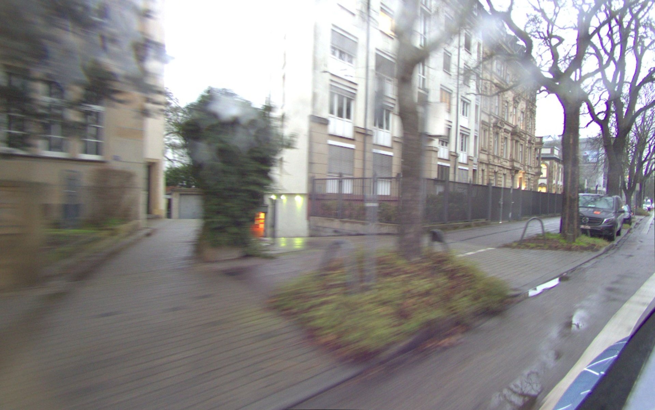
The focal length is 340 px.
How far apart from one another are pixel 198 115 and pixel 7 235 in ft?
10.2

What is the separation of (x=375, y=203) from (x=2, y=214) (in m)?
4.89

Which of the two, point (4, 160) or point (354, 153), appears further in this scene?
point (354, 153)

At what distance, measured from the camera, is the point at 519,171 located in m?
39.2

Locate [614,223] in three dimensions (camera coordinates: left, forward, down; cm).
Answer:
(-1167, 1357, 86)

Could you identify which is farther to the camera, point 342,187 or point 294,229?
point 294,229

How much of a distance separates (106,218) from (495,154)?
34208 millimetres

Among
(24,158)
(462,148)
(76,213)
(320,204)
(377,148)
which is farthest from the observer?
(462,148)

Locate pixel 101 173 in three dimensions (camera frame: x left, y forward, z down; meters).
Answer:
(5.59, 8.55, -0.66)

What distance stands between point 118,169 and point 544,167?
60118 millimetres

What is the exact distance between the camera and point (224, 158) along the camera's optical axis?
20.2ft

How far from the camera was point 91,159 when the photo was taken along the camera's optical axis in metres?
10.1

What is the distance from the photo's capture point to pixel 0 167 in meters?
8.76

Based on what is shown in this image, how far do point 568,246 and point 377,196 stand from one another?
31.1 feet

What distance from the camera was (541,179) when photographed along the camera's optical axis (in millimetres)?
53510

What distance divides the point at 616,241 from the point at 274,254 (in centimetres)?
1385

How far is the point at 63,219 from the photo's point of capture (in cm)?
942

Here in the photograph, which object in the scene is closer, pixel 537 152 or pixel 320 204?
pixel 320 204

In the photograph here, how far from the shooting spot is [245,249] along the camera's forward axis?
22.0ft

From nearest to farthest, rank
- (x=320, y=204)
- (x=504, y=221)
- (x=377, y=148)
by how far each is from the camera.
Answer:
(x=377, y=148)
(x=320, y=204)
(x=504, y=221)

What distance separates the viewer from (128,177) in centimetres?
992

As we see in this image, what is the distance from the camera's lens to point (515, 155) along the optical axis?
38.0m

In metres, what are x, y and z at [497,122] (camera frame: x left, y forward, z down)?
(-17.26, 33.45, -7.45)
